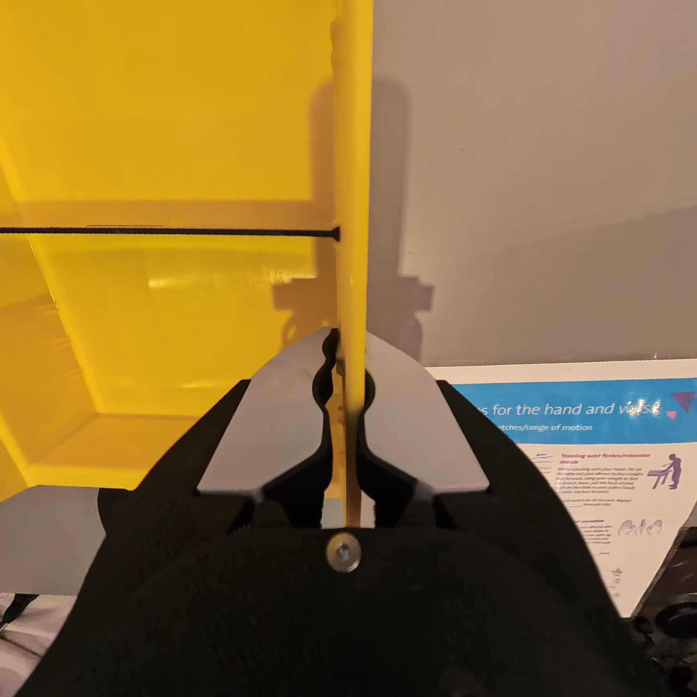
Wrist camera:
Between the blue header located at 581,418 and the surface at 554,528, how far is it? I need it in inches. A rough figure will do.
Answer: About 7 inches
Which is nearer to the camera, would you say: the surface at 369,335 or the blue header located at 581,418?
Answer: The surface at 369,335
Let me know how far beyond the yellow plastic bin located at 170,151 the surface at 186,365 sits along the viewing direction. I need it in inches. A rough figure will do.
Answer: About 2 inches
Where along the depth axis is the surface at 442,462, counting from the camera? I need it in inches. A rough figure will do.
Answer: About 3 inches
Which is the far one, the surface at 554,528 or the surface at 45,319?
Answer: The surface at 45,319
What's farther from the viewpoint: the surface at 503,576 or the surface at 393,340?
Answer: The surface at 393,340
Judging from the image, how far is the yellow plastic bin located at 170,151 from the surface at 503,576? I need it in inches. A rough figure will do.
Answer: About 8 inches
